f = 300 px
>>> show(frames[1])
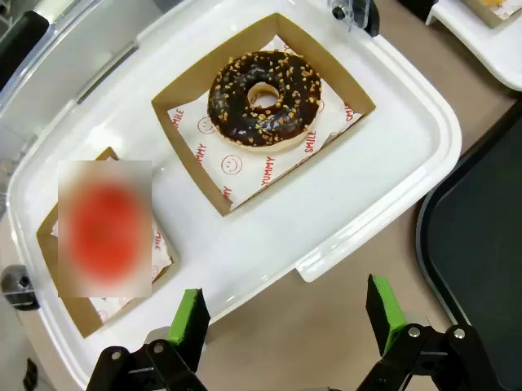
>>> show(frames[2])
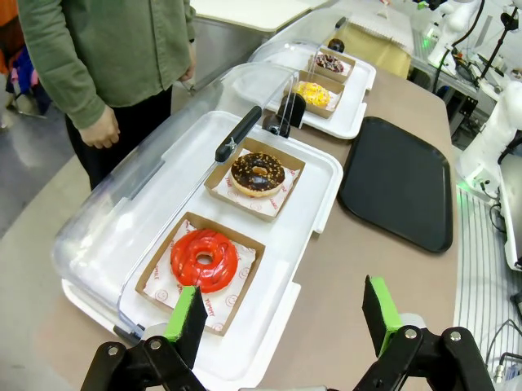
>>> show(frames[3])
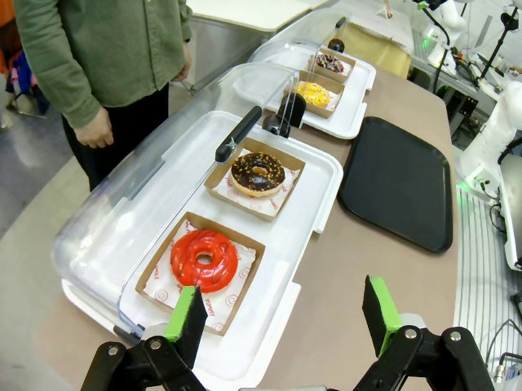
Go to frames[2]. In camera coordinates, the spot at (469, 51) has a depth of 197 cm.
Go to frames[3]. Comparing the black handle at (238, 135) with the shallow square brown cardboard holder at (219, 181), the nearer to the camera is the black handle.
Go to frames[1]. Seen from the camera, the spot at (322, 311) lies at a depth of 23 cm.
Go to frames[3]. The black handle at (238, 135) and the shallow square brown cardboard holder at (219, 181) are 21 cm apart.
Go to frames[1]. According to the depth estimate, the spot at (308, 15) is 26 cm from the camera.
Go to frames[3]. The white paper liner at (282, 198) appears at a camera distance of 51 cm.
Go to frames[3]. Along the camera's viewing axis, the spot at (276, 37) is 61 cm out.
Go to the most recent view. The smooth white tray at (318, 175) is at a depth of 56 cm.
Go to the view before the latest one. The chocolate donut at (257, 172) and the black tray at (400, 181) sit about 32 cm from each other.
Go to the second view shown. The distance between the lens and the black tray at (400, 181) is 60 cm.
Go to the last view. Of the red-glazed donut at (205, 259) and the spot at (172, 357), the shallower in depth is the spot at (172, 357).
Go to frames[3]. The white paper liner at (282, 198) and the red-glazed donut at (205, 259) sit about 18 cm from each other.
